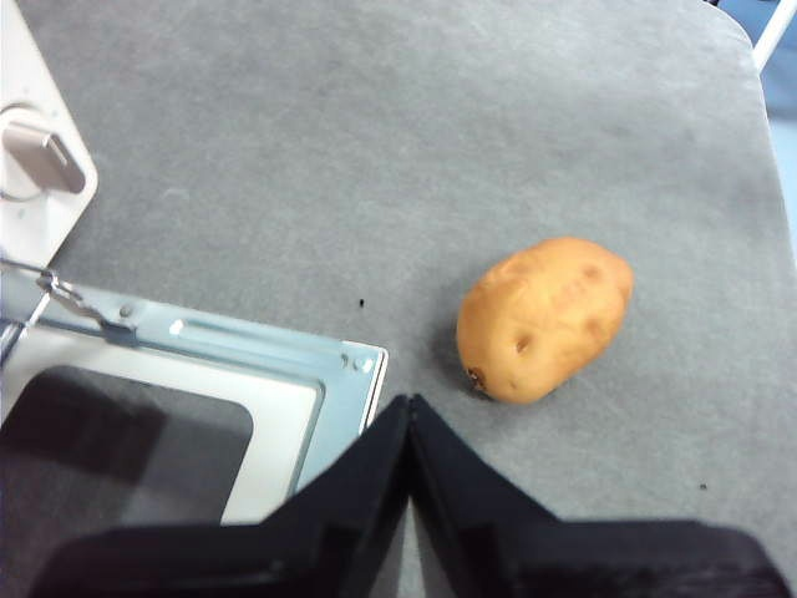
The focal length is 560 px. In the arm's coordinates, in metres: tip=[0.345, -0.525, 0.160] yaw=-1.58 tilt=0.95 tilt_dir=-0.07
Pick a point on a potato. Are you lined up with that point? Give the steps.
Potato: at (544, 320)
Going straight down, the gripper lands at: (387, 551)
Offset right in the image ~ 0.064 m
Offset up in the image ~ 0.082 m
Image right, in the arm's axes = (cos(yaw), sin(yaw)) = (cos(-1.58), sin(-1.58)) = (-0.009, -1.000)
Image up, in the arm's axes = (-sin(yaw), cos(yaw)) = (1.000, -0.009)
Move = offset right * image right + offset up * image up = 0.064 * (-0.009, -1.000) + 0.082 * (1.000, -0.009) = (0.081, -0.065) m
New position = tip + move = (0.345, -0.525) + (0.081, -0.065) = (0.426, -0.590) m
Distance to move = sqrt(0.081**2 + (-0.065)**2) = 0.104 m
Lined up (within 0.02 m)? 0.104 >= 0.02, so no
